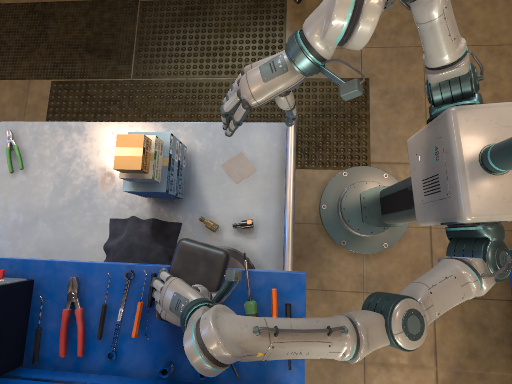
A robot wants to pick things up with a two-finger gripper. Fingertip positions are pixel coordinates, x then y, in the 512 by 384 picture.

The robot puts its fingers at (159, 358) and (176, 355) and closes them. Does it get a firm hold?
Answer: No

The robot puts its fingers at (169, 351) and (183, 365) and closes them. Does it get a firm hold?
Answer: No

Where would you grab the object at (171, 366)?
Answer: [[161, 359], [175, 374]]

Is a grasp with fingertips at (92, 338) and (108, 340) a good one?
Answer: No

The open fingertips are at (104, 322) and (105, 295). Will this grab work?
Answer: No

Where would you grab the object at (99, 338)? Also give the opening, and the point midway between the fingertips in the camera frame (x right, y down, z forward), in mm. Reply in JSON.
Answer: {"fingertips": [[94, 319], [110, 321]], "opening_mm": 38, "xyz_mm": [-345, 289, 677]}

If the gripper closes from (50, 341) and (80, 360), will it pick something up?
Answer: No

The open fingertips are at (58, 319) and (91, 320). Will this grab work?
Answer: Yes

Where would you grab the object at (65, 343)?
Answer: [[60, 315], [89, 315]]

